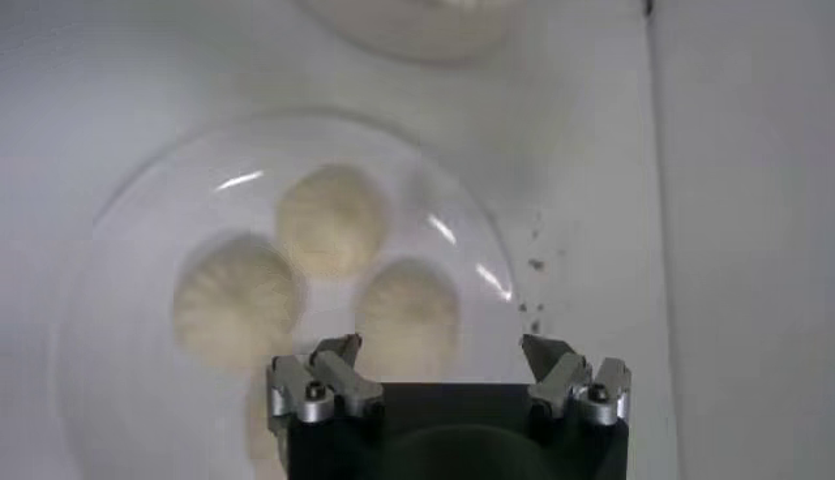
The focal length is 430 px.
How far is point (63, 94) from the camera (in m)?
0.297
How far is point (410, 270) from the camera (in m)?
0.334
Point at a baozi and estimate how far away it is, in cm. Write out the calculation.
Pixel: (445, 352)
Opposite edges: (356, 320), (458, 320)
Apparent size = 458 - 356 = 102 px
True size ≈ 7.9 cm
Distance = focal length × true size / apparent size = 430 × 7.9 / 102 = 33.3 cm
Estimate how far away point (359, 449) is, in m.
0.130
